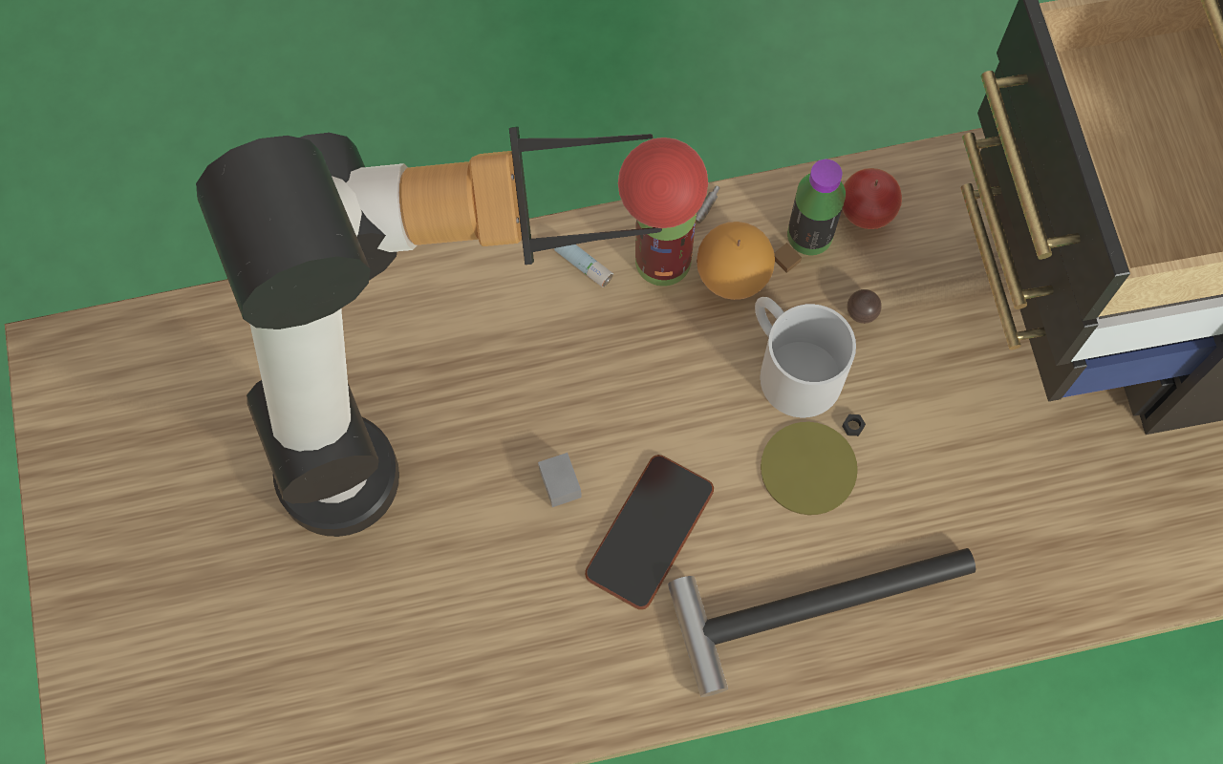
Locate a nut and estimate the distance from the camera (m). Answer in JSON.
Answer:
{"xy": [853, 418], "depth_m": 1.545}

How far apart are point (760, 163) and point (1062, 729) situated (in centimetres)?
98.3

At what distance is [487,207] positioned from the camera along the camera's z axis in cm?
122.5

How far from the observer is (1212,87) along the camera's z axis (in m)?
1.314

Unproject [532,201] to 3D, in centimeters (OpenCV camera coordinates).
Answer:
(-12.6, -28.8, 248.9)

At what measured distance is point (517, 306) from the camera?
1596 millimetres

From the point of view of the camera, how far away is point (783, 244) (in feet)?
5.314

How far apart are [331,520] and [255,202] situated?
526 millimetres

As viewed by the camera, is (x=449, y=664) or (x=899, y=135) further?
(x=899, y=135)

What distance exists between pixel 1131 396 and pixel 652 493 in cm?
48.2

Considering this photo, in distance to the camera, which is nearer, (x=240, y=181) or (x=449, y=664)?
(x=240, y=181)

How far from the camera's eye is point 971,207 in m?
1.451

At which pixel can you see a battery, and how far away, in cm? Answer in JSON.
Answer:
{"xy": [586, 264], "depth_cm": 159.3}

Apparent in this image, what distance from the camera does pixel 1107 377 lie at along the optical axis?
140.6 centimetres

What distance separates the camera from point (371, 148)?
252.3 centimetres

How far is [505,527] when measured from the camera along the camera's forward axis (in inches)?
59.61

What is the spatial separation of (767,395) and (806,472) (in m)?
0.086

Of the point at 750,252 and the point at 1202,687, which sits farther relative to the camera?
the point at 1202,687

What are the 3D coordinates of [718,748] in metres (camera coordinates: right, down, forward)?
(0.150, 0.515, 2.189)
